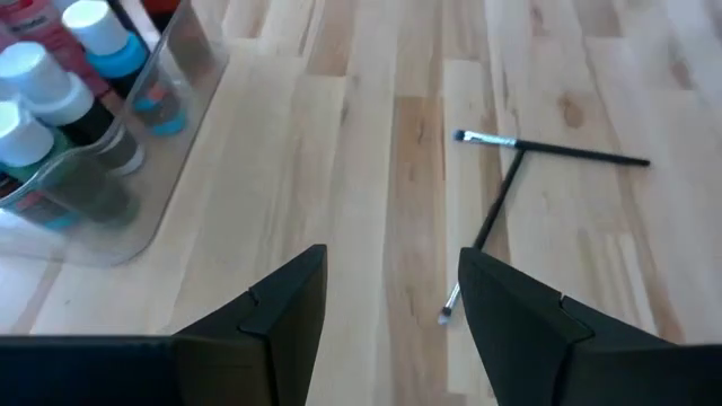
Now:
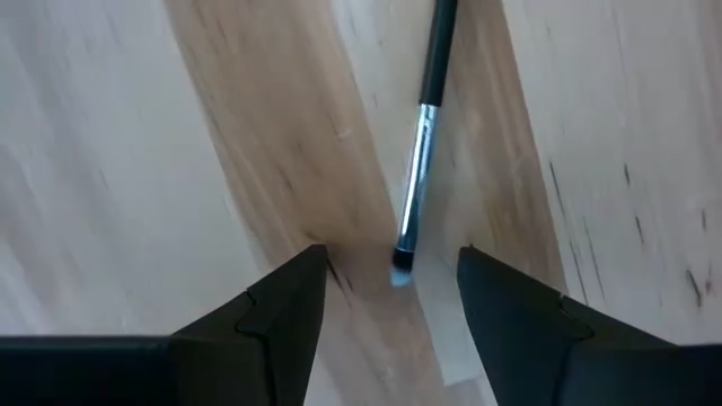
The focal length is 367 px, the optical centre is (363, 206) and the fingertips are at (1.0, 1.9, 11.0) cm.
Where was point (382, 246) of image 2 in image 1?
[439, 304]
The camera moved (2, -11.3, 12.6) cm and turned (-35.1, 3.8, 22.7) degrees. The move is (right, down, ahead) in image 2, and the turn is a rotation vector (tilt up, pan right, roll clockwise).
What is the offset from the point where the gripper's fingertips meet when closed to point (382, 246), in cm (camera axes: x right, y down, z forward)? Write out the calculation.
In image 1: (439, 304)
Lens distortion: small
Without the rotation = (439, 304) rotated by (35.1, -3.8, -22.7) degrees = (404, 43)
Disparity in y = 43 − 246 = -203 px
Pixels from centre = 43 − 206 = -163 px
Depth = (focal length × move down − pixels from centre × move ahead) / disparity = (367 × (-11.3) − (-163) × 12.6) / (-203) = (-4147.1 − (-2053.8)) / (-203) = -2093.3 / (-203) = 10.3 cm
Right of the camera = (x − centre x) × depth / focal length = (382 − 363) × 10.3 / 367 = 0.5 cm
Down from the camera = (y − centre y) × depth / focal length = (246 − 206) × 10.3 / 367 = 1.1 cm
Offset = (right, down, depth) − fingertips = (0.5, 1.1, 10.3) − (1.0, 1.9, 11.0) = (-0.5, -0.8, -0.7) cm
Between the fingers? yes
